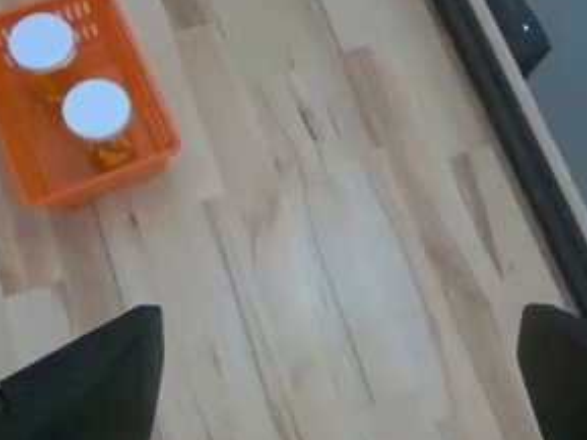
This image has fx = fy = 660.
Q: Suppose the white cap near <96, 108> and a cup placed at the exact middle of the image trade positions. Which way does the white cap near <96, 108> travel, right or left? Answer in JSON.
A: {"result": "right"}
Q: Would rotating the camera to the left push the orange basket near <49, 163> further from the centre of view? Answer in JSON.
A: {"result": "no"}
